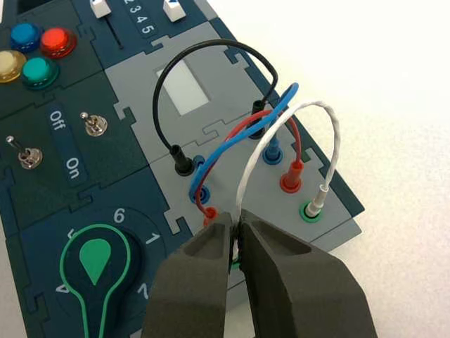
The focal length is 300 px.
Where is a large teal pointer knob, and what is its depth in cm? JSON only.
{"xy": [100, 260], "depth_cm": 16.9}
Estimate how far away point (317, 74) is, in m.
0.332
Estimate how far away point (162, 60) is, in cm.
24.6
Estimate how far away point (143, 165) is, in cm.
21.1
